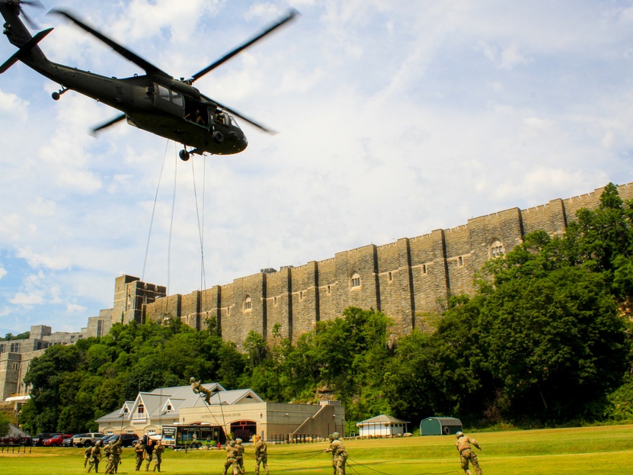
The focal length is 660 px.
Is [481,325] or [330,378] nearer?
[481,325]

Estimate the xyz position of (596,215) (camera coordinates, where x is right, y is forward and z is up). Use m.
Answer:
(21.92, 52.40, 1.72)

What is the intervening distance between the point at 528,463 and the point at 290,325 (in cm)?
5875

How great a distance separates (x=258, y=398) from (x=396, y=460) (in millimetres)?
28546

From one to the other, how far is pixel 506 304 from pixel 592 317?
550 cm

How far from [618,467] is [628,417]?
2548 cm

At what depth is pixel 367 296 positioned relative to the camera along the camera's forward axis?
231 ft

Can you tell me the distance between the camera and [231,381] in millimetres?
71773

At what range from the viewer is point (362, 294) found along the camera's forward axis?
7103 centimetres

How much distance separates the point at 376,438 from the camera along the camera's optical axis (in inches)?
1733

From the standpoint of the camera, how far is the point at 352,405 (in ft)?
192

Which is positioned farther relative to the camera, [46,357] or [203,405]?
[46,357]

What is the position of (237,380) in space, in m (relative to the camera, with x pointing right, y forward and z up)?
(-8.63, 72.04, -15.59)

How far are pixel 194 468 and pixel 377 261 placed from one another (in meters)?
48.7

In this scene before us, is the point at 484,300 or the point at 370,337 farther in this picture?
the point at 370,337

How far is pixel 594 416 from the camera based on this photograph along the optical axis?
135 feet

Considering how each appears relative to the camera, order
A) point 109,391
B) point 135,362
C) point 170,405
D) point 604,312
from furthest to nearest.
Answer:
point 135,362 > point 109,391 > point 170,405 > point 604,312

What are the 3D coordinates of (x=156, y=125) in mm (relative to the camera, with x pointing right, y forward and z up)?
(-4780, 19748, 3343)

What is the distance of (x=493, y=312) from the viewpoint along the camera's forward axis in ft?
150

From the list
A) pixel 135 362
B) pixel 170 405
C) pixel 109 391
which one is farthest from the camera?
pixel 135 362

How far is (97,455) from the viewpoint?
22.9m

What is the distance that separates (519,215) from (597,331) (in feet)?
63.3

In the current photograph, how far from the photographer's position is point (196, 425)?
42.4 metres
